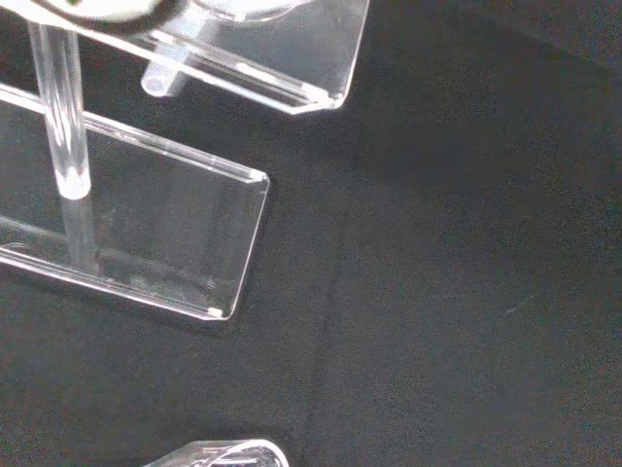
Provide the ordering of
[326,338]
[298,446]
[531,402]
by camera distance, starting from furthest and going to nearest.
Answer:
[531,402] → [326,338] → [298,446]

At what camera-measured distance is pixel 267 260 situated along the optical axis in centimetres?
34.7

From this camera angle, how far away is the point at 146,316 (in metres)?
0.313

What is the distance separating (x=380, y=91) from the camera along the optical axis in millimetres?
425

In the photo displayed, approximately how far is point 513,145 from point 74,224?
0.309 m

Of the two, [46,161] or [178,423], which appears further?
[46,161]

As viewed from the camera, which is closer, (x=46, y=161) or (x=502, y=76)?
(x=46, y=161)

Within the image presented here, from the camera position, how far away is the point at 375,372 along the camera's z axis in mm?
340

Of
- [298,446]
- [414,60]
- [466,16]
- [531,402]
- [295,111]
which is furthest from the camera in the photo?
[466,16]

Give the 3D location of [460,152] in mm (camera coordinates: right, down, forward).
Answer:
(105, -59, 426)

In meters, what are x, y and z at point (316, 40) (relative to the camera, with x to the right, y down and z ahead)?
(0.001, -0.058, 0.177)

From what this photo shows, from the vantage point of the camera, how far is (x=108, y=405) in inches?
11.47

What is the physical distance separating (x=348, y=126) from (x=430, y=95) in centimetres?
7.6

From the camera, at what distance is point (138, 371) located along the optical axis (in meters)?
0.302

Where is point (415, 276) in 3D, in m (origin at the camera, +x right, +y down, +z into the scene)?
(0.064, 0.027, 0.373)

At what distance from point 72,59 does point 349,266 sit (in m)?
0.195

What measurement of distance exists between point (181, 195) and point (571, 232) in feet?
0.901

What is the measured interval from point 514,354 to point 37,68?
1.000 feet

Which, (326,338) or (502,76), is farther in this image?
(502,76)

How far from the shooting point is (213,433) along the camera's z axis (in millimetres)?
300

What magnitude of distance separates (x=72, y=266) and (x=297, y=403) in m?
0.139

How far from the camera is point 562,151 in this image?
457 millimetres

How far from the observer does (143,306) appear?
315 mm
